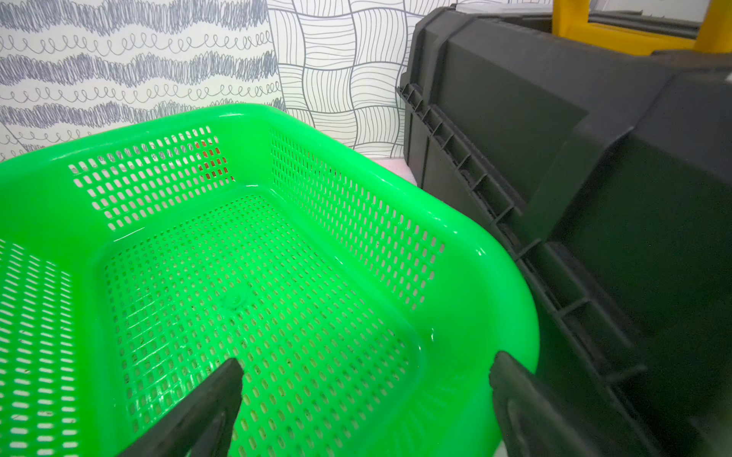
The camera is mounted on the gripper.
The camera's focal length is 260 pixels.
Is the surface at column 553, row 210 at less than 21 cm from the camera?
Yes
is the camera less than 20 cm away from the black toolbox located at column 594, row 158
Yes
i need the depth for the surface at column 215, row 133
30.8 cm
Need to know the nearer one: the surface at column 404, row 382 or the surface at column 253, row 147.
The surface at column 404, row 382
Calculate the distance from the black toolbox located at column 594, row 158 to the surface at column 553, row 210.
2.9 cm
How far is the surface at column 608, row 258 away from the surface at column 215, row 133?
36.3 cm
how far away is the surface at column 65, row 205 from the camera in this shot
23.5 cm
